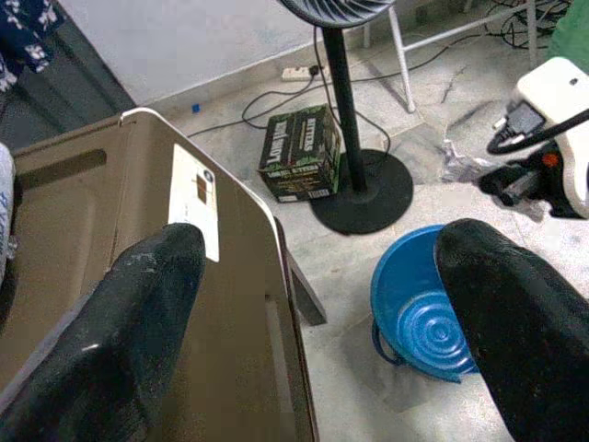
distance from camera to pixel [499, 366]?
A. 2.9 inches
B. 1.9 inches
A
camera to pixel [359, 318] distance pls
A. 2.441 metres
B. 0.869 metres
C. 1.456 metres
B
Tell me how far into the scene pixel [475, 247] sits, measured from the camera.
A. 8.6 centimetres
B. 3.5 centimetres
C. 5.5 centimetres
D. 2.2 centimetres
A
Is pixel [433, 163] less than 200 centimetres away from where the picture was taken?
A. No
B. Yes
B
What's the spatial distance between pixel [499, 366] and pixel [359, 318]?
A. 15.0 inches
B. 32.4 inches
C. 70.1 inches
B
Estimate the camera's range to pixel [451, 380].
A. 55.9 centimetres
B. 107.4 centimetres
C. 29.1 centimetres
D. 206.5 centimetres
A
